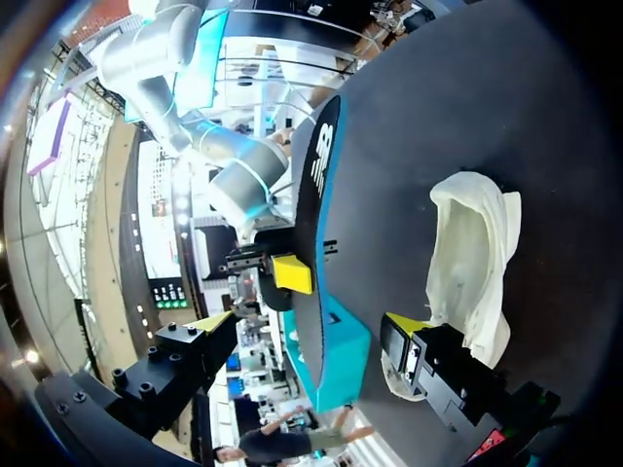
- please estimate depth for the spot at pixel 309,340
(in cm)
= 17.1
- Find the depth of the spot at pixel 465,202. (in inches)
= 5.1
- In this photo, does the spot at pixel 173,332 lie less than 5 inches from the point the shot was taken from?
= Yes
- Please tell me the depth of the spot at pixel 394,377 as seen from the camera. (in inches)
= 5.4
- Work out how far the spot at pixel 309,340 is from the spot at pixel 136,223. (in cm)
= 715.6
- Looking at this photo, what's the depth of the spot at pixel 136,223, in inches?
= 188.5
